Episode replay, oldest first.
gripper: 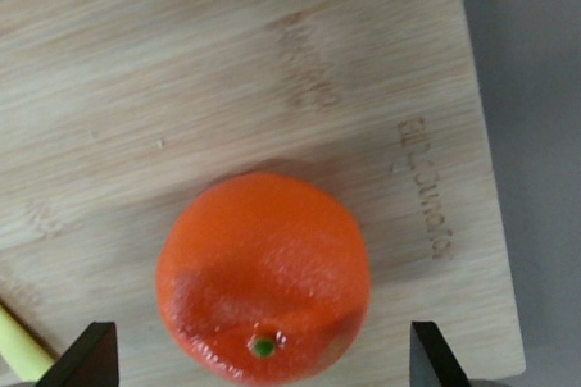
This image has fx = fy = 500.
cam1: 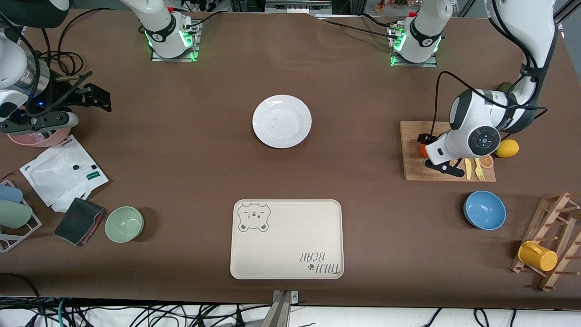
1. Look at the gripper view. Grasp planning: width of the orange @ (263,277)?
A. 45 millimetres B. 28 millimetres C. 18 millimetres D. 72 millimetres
D.
